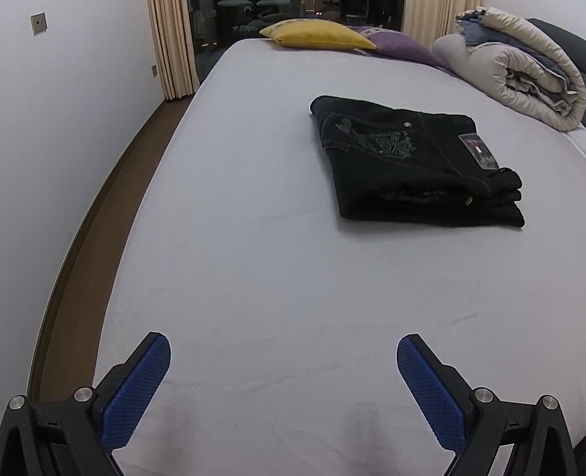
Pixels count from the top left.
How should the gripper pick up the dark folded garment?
Pinch a folded edge and lift slowly.
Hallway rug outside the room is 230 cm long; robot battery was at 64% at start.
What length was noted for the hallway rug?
The hallway rug is noted as 230 cm long.
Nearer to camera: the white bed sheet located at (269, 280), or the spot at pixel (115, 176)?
The white bed sheet located at (269, 280).
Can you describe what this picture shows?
A gripper's two blue-padded fingers are over a bed with a pale sheet, a folded dark garment, pillows and a bundled blanket.
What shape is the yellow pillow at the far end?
It looks like a flattened, elongated oval with pointed ends.
